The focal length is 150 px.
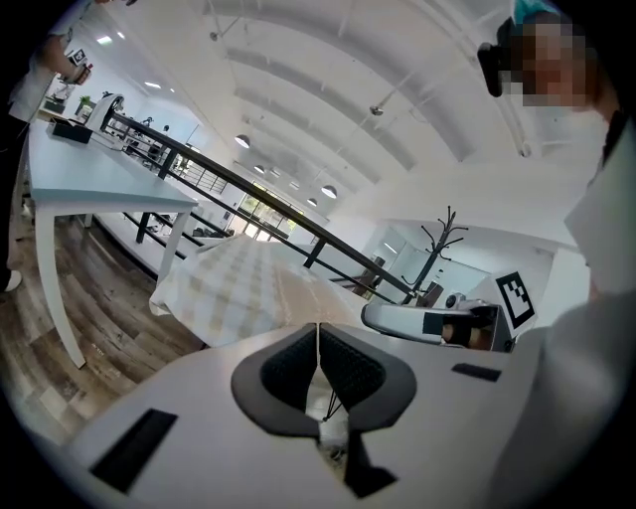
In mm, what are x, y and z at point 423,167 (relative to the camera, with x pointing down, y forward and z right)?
(-2027, 2819, 2497)

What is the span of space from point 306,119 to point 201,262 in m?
4.766

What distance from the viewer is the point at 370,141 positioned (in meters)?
3.067

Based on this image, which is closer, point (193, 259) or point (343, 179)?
point (193, 259)

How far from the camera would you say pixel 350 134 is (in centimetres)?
317.4

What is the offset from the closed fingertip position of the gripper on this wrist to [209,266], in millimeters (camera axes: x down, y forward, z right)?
(-20, 214, -276)

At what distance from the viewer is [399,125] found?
2.229 m

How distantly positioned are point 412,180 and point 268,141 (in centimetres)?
515.4

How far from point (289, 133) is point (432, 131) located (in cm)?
406.4

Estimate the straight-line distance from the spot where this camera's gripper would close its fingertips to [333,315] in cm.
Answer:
43.8

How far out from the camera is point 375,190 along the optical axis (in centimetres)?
453.6

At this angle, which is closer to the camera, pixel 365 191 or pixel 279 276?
pixel 279 276

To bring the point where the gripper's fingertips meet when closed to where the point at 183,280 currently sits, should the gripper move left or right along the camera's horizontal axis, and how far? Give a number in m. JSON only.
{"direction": "left", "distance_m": 0.296}

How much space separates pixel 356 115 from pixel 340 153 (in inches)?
56.80

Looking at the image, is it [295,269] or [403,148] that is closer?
[295,269]

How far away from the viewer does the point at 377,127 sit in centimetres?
260.6

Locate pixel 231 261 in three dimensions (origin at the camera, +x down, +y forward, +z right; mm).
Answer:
(26, 424, -266)

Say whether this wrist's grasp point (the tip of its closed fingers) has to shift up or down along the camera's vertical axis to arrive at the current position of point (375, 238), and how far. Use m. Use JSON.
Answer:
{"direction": "up", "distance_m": 0.486}

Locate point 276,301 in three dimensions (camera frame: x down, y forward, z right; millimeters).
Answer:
(130, 386, -110)

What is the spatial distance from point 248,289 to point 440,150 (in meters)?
3.743

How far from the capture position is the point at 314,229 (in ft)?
3.595

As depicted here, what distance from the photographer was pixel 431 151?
7.455 ft

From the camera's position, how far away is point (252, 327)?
310mm

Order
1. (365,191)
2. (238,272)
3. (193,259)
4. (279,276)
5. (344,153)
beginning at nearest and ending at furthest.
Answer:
(193,259)
(238,272)
(279,276)
(344,153)
(365,191)

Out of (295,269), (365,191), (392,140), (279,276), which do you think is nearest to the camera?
(279,276)

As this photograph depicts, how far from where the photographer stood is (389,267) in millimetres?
4335

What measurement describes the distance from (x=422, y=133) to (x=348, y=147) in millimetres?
2059
